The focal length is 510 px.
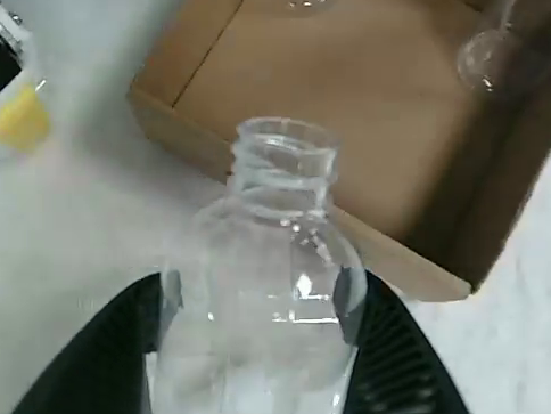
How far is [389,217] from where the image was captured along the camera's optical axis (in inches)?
10.22

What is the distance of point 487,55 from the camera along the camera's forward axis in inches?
11.11

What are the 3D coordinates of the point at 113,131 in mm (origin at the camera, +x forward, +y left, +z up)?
(269, 85, 39)

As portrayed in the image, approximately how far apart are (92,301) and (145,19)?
15.4 cm

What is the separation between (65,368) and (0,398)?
0.173 m

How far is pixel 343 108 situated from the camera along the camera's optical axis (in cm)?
27.3

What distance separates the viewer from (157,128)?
0.772 feet

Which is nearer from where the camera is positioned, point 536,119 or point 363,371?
point 363,371

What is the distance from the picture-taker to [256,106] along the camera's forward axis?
0.891 ft

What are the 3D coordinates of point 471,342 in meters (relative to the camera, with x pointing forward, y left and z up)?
(0.247, -0.094, -0.065)

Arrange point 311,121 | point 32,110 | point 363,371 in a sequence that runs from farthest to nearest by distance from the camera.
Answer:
point 311,121
point 32,110
point 363,371

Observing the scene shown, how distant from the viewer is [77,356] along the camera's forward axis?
98 millimetres

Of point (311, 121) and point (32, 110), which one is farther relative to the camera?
point (311, 121)

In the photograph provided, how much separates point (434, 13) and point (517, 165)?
102mm

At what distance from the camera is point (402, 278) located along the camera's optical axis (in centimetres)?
22.5

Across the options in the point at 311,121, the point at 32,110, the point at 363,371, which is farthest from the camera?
the point at 311,121

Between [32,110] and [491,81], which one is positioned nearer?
[32,110]

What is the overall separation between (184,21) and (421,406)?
199mm

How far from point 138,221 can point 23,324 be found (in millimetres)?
72

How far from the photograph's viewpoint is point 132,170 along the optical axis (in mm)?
264

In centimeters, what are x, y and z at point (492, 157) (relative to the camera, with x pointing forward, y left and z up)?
(26.9, -11.2, 2.5)

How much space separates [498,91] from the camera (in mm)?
278

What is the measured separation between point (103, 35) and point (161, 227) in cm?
11.2
